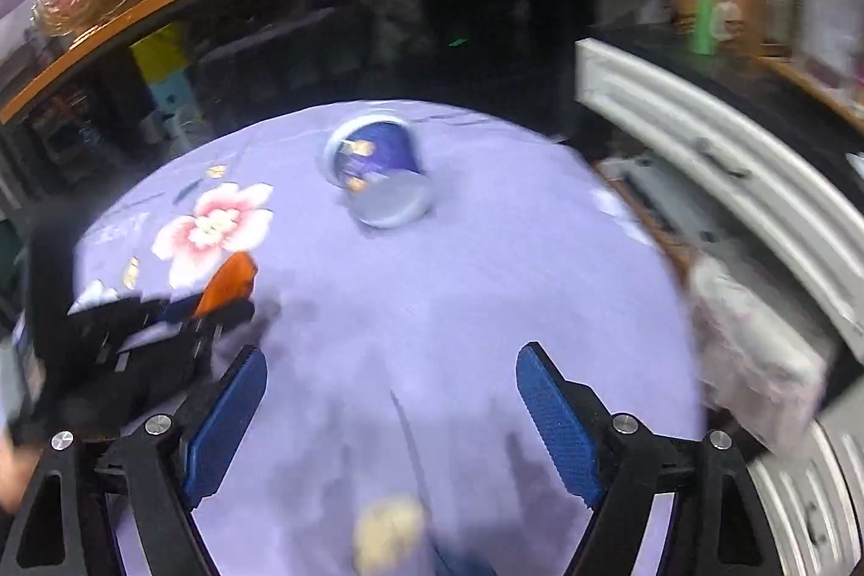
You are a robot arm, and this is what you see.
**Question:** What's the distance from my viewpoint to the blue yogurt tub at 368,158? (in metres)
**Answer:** 0.28 metres

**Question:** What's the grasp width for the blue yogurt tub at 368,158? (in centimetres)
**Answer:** 7 centimetres

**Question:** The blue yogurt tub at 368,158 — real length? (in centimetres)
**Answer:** 10 centimetres

